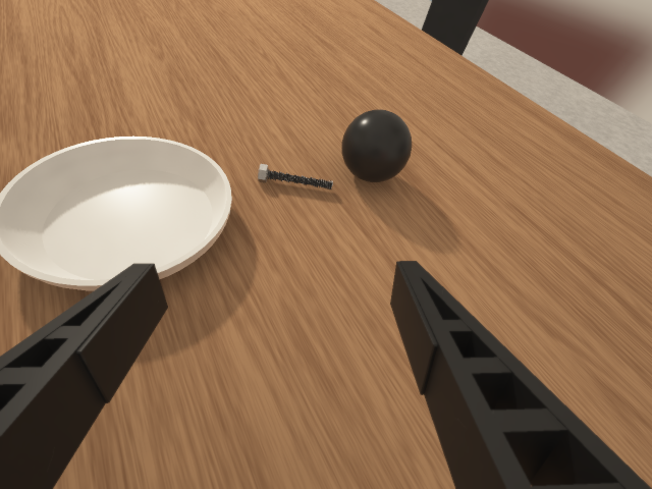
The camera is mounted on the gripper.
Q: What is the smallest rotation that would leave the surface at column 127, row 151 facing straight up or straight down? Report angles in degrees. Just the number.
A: 64
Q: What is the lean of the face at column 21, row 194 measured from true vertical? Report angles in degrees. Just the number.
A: 19
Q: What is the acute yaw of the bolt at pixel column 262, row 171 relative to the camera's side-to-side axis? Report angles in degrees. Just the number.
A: 3
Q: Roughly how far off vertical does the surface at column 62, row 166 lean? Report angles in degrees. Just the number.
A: 23
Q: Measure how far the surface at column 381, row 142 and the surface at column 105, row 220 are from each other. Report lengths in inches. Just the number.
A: 5.7
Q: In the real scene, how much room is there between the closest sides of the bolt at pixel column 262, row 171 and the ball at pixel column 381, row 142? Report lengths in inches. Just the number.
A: 0.5
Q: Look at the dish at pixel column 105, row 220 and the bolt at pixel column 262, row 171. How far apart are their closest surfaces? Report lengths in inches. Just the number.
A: 0.9
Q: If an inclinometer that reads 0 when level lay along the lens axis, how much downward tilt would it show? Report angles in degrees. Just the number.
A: 51
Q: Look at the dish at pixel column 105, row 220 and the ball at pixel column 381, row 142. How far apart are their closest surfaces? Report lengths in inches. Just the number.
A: 2.8
